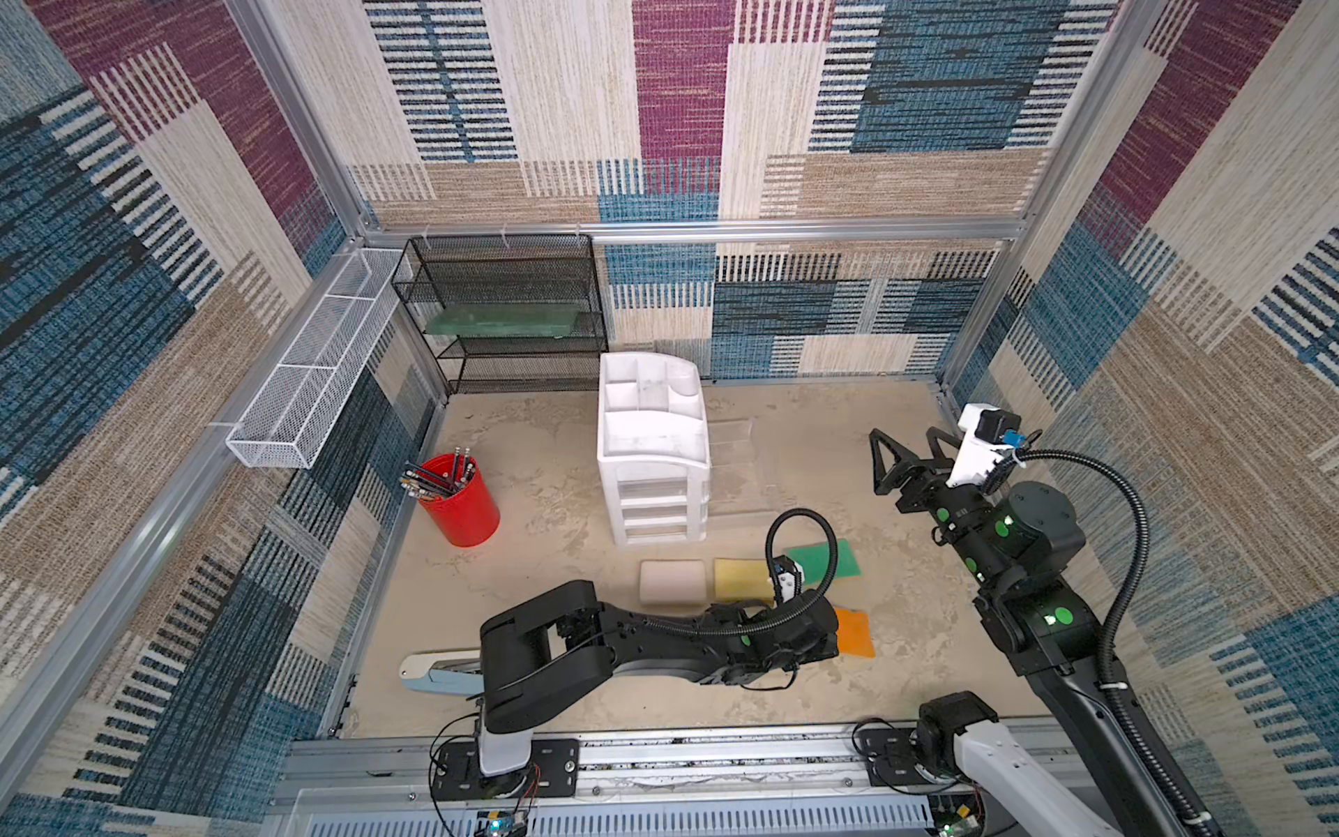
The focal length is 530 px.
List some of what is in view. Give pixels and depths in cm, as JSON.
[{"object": "green board on shelf", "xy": [558, 323], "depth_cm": 95.1}]
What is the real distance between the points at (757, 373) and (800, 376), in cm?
10.4
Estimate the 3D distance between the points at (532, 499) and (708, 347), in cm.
51.0
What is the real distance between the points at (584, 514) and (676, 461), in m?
0.322
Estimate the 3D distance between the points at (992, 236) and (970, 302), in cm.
14.8
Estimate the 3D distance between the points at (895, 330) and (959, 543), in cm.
73.1
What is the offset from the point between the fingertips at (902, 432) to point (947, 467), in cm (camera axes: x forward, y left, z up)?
-9.3, -1.0, -3.9
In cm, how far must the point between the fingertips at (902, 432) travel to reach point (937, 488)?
10.3
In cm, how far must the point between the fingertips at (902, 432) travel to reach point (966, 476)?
10.4
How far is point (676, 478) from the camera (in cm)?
83.1
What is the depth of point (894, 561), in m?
0.950
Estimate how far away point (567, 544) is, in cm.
97.7
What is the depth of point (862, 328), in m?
1.176
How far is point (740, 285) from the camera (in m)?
1.085
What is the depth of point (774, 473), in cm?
101.6
